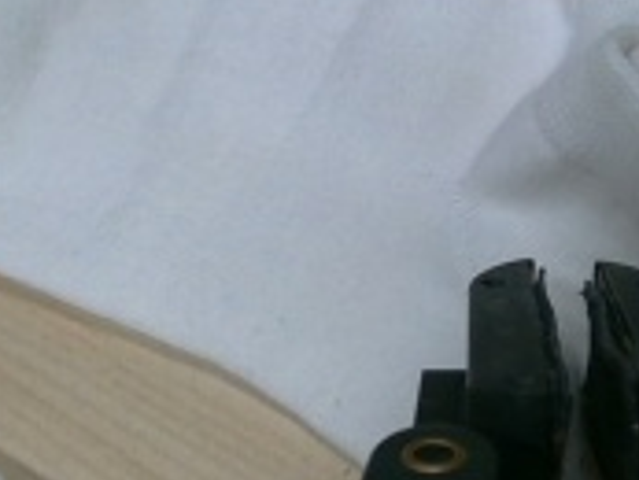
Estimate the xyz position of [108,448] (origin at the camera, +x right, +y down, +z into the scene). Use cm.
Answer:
(-3.1, 3.2, 12.9)

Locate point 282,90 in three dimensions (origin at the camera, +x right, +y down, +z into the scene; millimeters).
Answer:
(-5, -24, 136)

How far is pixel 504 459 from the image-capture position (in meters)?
0.071

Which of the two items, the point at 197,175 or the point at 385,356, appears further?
the point at 197,175

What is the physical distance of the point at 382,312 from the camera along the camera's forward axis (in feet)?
0.344

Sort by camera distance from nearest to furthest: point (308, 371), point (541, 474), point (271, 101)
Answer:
point (541, 474), point (308, 371), point (271, 101)

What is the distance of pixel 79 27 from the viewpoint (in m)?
0.162

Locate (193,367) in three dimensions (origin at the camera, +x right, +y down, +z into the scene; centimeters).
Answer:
(-1.9, 2.0, 13.0)

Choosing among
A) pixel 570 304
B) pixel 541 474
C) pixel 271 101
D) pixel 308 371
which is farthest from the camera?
pixel 271 101

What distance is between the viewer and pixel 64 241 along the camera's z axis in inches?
5.87

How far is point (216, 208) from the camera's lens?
12.7 cm

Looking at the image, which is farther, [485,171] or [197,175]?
[197,175]

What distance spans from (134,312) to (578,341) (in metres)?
0.075

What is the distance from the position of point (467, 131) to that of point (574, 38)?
22mm

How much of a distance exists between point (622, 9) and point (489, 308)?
6.2cm

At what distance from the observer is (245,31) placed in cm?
14.7

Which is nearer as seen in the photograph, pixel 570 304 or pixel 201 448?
pixel 570 304

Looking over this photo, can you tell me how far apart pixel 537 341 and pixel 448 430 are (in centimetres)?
1.4

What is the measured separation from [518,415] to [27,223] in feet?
0.357

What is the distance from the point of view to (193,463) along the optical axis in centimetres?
12.3

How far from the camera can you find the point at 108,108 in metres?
0.150

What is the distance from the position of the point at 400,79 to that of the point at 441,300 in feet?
0.135

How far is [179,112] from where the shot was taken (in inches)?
5.62
